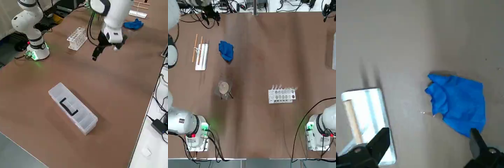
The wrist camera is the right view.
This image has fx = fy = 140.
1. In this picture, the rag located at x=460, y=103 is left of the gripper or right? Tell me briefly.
Easy: right.
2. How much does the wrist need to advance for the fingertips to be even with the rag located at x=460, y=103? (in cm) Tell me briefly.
20 centimeters in the pointing direction.
